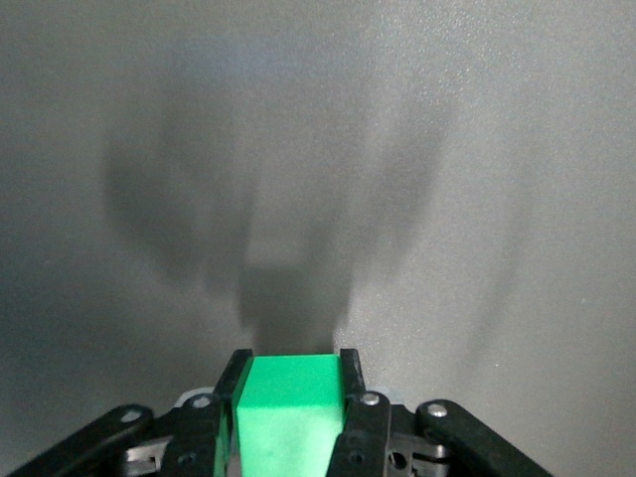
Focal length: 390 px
How far is the green cube at pixel (290, 418) from me, looking through this camera?
a. 41.9 centimeters b. 22.1 centimeters c. 11.7 centimeters
c
Guess how far the spot at pixel (102, 70) is from the lens.
a. 28.9 centimeters b. 15.7 centimeters
b
Find the depth of the spot at pixel (147, 155).
a. 36.2 centimeters b. 79.4 centimeters c. 16.5 centimeters d. 7.5 centimeters
c
Estimate the distance from the camera to the spot at pixel (415, 415).
a. 4.0 centimeters b. 8.1 centimeters c. 5.7 centimeters d. 11.5 centimeters
d
